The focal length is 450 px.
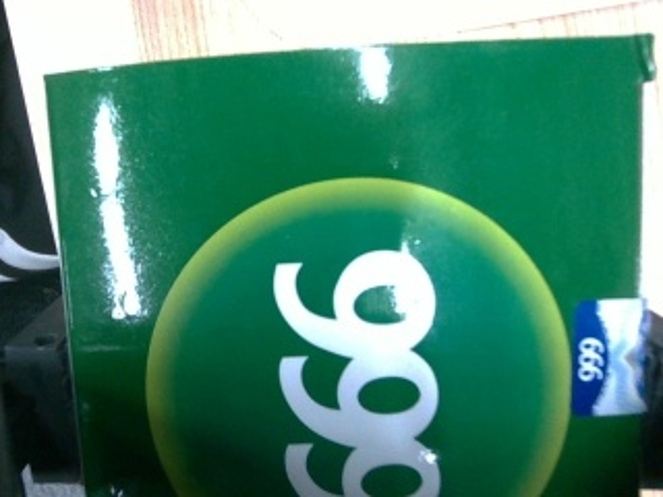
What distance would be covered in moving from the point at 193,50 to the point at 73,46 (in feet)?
0.112

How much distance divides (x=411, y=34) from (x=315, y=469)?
11.5cm

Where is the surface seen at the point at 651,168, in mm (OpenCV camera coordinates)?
(93, -23, 140)

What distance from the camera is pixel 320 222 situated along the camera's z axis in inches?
2.31

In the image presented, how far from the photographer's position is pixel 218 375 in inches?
2.39

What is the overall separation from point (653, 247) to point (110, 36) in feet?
0.554

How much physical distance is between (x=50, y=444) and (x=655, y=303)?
0.526ft

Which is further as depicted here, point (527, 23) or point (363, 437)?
point (527, 23)

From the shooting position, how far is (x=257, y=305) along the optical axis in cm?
6.0

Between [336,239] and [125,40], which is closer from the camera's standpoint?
[336,239]

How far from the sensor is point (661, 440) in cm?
7.3

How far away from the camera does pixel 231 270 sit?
0.059 meters

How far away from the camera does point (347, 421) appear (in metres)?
0.063

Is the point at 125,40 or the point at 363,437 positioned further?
the point at 125,40

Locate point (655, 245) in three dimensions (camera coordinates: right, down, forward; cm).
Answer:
(9.5, -0.1, 14.2)

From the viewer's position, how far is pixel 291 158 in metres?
0.057

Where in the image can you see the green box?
(349,280)

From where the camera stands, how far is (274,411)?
0.203ft
